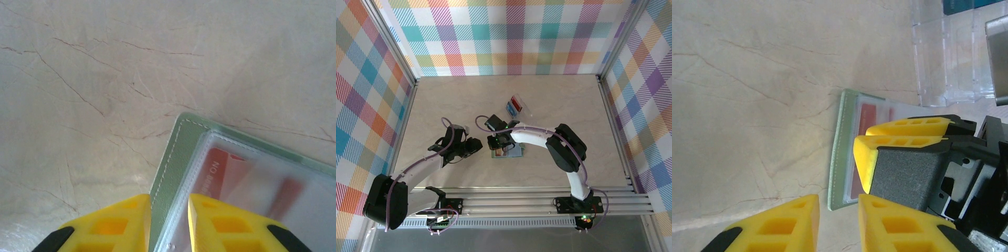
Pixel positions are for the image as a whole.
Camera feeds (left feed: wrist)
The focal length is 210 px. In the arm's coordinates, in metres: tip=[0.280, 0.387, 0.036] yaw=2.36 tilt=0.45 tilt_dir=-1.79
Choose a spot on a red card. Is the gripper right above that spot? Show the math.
Red card: at (231, 168)
Going straight down, the gripper lands at: (177, 188)
Gap right in the image ≈ 0.028 m
Gap up in the image ≈ 0.013 m
Image right, in the arm's axes = (cos(yaw), sin(yaw)) = (cos(2.36), sin(2.36)) = (-0.710, 0.704)
Image up, in the arm's axes = (-sin(yaw), cos(yaw)) = (-0.704, -0.710)
Move = gap right * image right + gap up * image up = 0.028 * (-0.710, 0.704) + 0.013 * (-0.704, -0.710) = (-0.029, 0.010) m
Target = tip + move = (0.280, 0.387) + (-0.029, 0.010) = (0.251, 0.397) m
Length of the move = sqrt((-0.029)^2 + 0.010^2) = 0.031 m
Lined up (within 0.02 m)? 0.031 >= 0.02, so no
